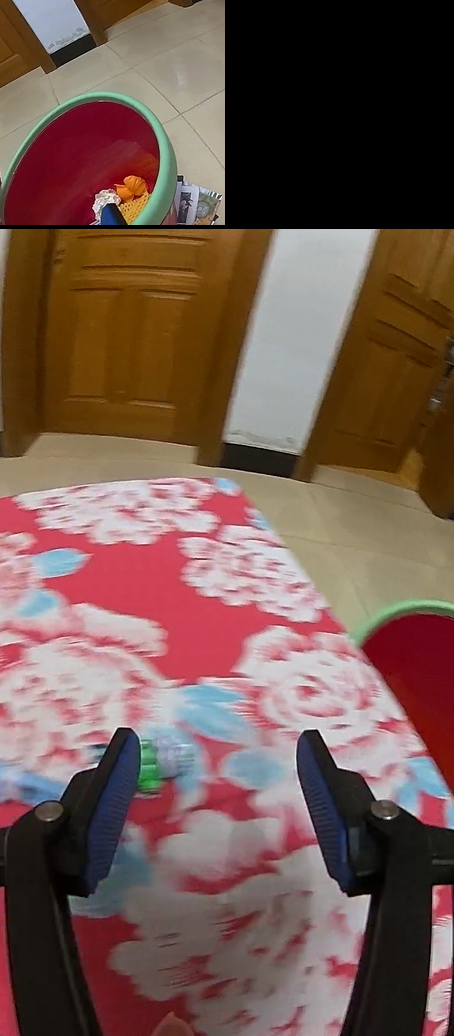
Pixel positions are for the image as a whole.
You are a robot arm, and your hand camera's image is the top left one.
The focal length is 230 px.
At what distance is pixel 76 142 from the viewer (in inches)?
15.03

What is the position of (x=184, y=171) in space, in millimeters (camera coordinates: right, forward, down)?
(270, 791, 197)

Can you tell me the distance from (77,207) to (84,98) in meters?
0.236

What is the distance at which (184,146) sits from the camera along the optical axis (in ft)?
2.846

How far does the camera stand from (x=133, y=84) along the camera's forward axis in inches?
49.37

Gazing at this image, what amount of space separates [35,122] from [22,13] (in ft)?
2.511

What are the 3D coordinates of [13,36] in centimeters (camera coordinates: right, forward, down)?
(-73.6, 164.2, -62.5)

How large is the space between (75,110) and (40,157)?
99 mm

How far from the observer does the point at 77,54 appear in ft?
5.627

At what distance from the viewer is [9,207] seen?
28.3 cm

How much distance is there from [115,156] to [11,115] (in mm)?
1262

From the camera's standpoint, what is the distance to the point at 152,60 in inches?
54.11

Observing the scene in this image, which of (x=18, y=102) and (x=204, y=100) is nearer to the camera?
(x=204, y=100)

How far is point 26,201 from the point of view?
0.327 metres

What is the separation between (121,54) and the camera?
153.4 cm

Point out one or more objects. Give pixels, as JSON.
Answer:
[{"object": "crumpled paper wad", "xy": [106, 200]}, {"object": "yellow net", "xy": [138, 207]}]

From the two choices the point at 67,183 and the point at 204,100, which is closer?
the point at 67,183

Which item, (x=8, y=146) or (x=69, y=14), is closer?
(x=8, y=146)
